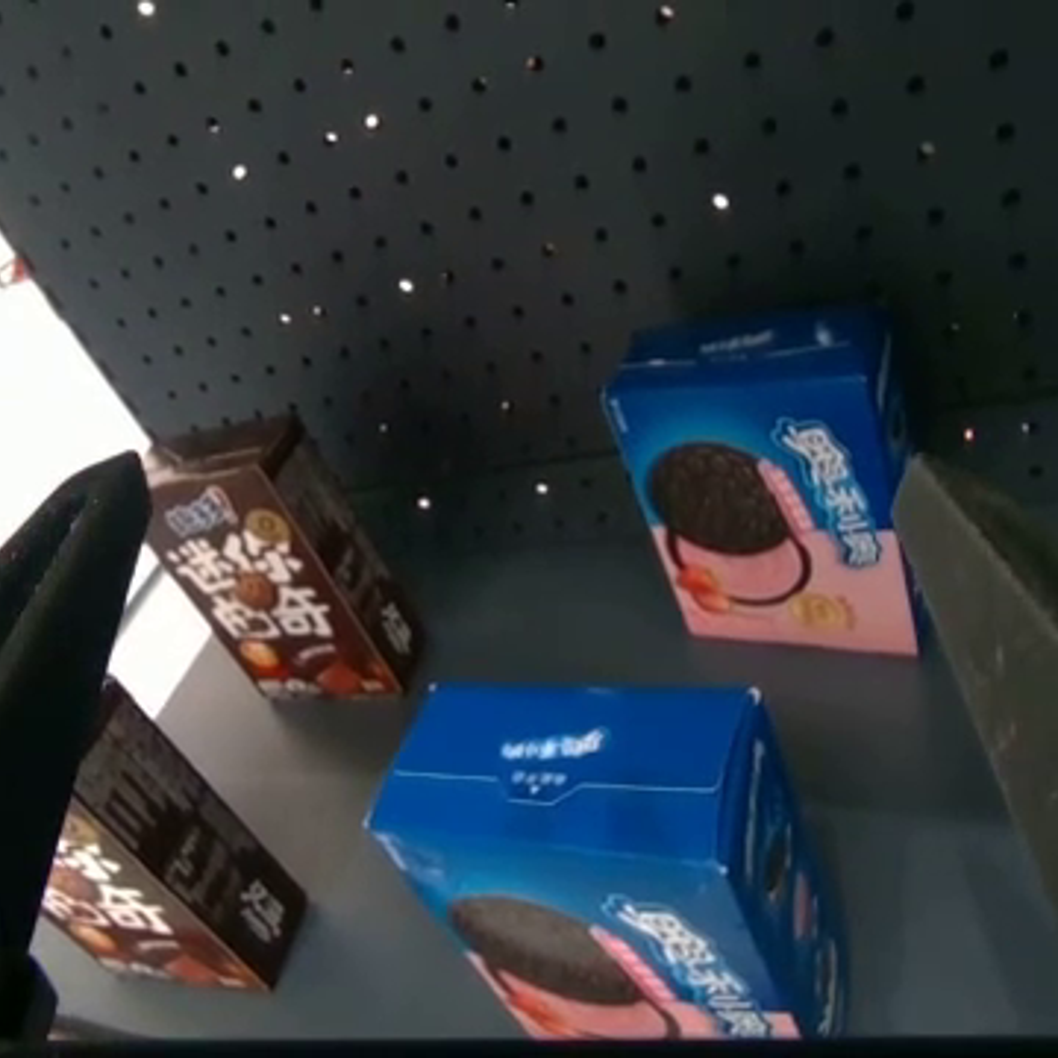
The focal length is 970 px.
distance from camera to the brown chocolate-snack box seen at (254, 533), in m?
Roughly 0.443 m from the viewpoint.
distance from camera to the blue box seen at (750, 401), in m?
Roughly 0.331 m from the viewpoint.
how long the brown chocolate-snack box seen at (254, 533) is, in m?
It measures roughly 0.156 m.
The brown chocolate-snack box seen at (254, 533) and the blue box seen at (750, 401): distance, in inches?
9.0 in or so.
